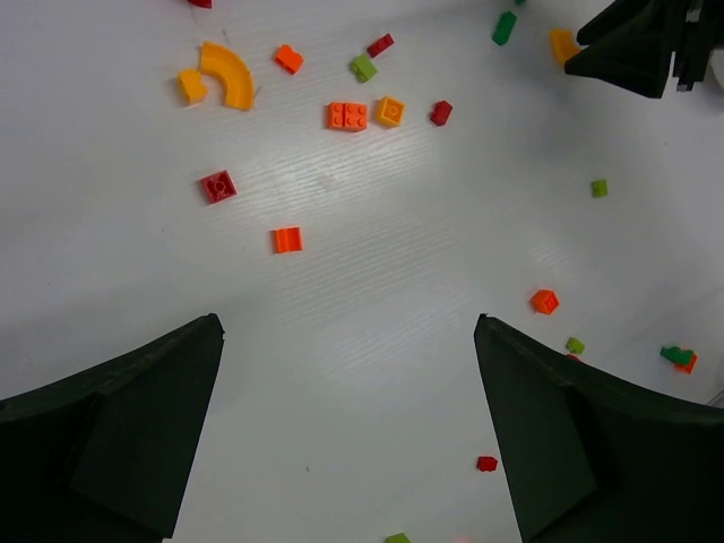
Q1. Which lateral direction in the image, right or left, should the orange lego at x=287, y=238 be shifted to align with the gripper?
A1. right

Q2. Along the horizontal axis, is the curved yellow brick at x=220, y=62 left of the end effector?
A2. yep

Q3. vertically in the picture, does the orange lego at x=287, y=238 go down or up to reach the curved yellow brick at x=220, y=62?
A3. up

